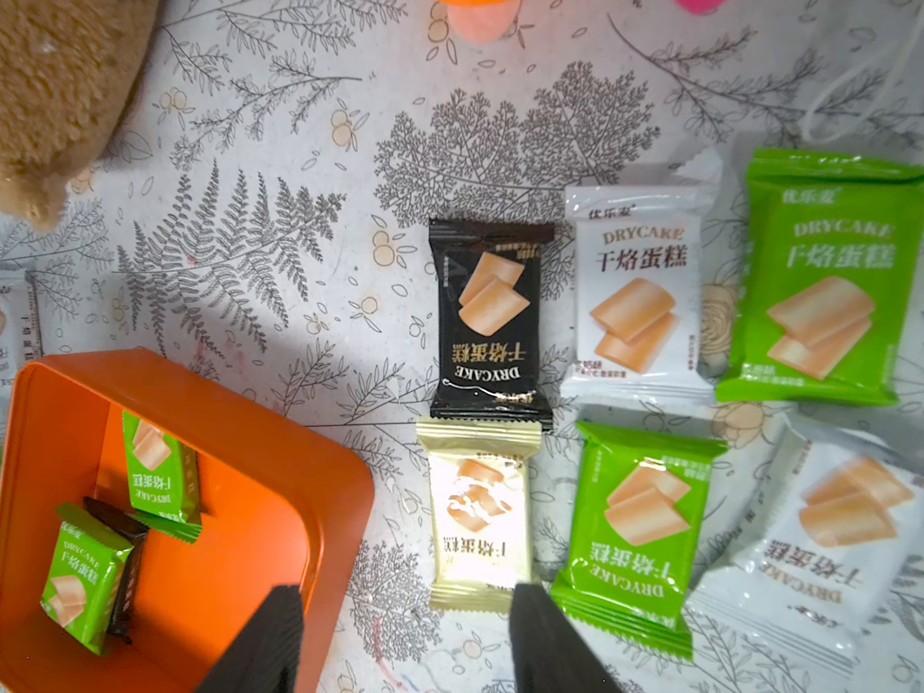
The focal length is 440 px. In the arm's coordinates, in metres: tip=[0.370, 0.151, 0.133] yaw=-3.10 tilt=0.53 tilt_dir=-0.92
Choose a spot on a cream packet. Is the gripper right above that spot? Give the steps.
Cream packet: at (476, 517)
Spot straight below the gripper: (480, 478)
Gap right in the picture ≈ -0.002 m
Gap up in the picture ≈ -0.017 m
Picture right, in the arm's axes = (cos(yaw), sin(yaw)) = (cos(-3.10), sin(-3.10)) = (-0.999, -0.042)
Picture up, in the arm's axes = (-sin(yaw), cos(yaw)) = (0.042, -0.999)
Move = gap right * picture right + gap up * picture up = -0.002 * (-0.999, -0.042) + (-0.017) * (0.042, -0.999) = (0.001, 0.017) m
Goal = tip + move = (0.370, 0.151) + (0.001, 0.017) = (0.371, 0.168) m
Distance to move = sqrt(0.001^2 + 0.017^2) = 0.017 m
Lined up (within 0.02 m)? 0.017 < 0.02, so yes
